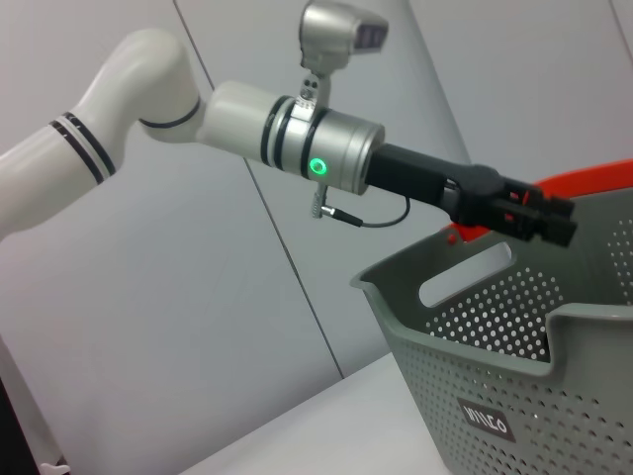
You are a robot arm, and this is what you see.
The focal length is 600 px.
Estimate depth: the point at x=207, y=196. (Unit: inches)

33.2 inches

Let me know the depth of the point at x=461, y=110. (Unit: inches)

34.9 inches

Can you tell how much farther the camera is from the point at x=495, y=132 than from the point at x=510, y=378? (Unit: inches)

19.6 inches

